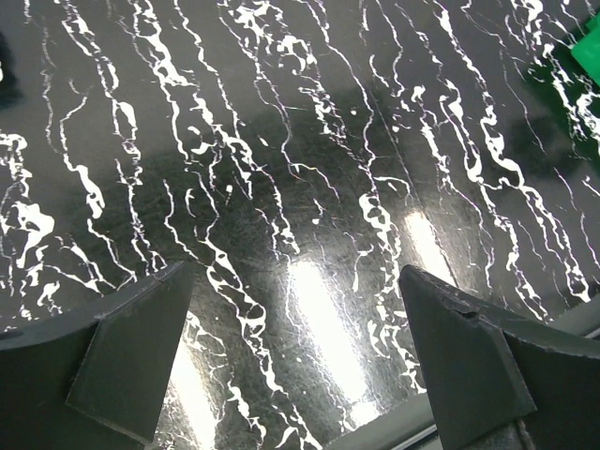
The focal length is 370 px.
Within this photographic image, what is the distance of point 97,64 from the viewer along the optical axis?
353mm

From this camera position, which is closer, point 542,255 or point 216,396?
point 216,396

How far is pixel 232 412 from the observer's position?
12.81 inches

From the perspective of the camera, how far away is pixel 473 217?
39.3cm

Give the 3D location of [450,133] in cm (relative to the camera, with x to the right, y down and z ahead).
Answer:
(16.6, -10.5, 40.4)

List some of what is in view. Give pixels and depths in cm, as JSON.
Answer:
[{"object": "green tray", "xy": [583, 58], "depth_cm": 43.7}, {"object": "black marbled table", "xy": [309, 169], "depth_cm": 37.2}]

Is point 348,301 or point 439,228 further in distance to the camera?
point 439,228

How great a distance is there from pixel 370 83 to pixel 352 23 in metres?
0.074

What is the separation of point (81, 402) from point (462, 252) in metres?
0.378

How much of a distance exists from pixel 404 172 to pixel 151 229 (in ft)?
0.855

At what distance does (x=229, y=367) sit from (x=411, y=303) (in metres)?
0.237

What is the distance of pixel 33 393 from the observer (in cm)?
6.2

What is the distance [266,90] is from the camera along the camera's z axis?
0.377m

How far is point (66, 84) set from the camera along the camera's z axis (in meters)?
0.345

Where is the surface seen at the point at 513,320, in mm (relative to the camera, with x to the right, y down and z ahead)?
(53, 23, 91)

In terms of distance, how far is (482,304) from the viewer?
10.3 centimetres

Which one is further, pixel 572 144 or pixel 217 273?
pixel 572 144

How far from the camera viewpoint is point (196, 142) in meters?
0.357
